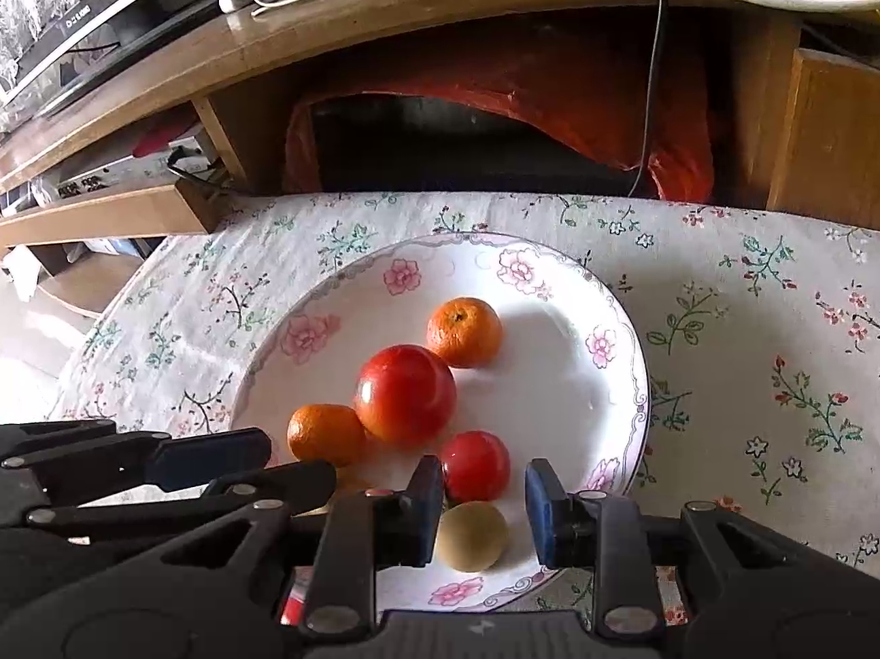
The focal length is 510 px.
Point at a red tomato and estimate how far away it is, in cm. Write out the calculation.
Position in the image: (407, 394)
Endpoints: (376, 437), (432, 353)
Size in the image = √((432 − 376)² + (437 − 353)²) = 101 px
Actual size ≈ 4.0 cm
Distance from the camera = focal length × actual size ÷ size in the image = 510 × 4.0 ÷ 101 = 20.2 cm
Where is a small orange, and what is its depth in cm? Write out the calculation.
Position in the image: (463, 335)
Endpoints: (426, 332), (502, 332)
Size in the image = 502 − 426 = 76 px
Actual size ≈ 3.3 cm
Distance from the camera = focal length × actual size ÷ size in the image = 510 × 3.3 ÷ 76 = 22.1 cm
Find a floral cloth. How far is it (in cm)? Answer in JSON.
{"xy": [803, 390], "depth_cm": 19.0}
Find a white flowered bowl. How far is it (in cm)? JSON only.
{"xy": [565, 397], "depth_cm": 21.0}
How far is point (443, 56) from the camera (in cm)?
34.5
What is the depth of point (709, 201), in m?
0.358
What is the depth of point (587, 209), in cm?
28.4
